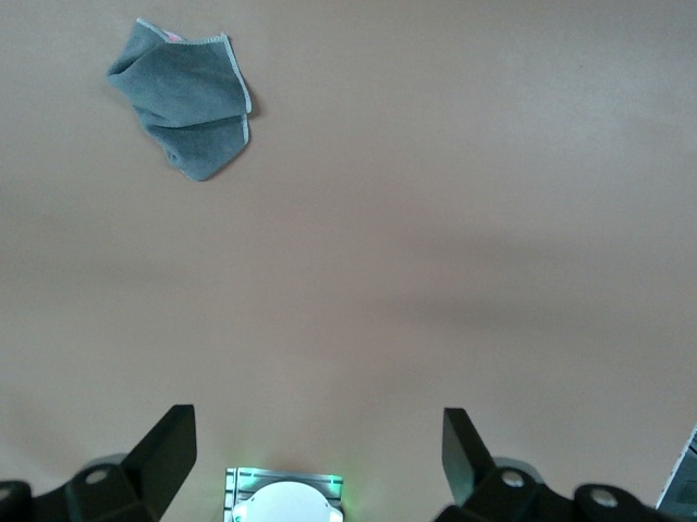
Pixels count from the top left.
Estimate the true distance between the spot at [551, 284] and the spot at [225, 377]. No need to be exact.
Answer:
My estimate is 51 centimetres.
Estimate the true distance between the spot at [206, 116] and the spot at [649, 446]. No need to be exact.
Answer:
My estimate is 87 centimetres.
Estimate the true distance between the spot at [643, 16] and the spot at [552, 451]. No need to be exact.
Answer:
My estimate is 65 centimetres.
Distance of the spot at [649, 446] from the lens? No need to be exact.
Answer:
Approximately 71 centimetres.
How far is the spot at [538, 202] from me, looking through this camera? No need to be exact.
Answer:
Its depth is about 57 centimetres.
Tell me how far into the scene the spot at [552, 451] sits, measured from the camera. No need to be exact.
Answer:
Around 71 centimetres.
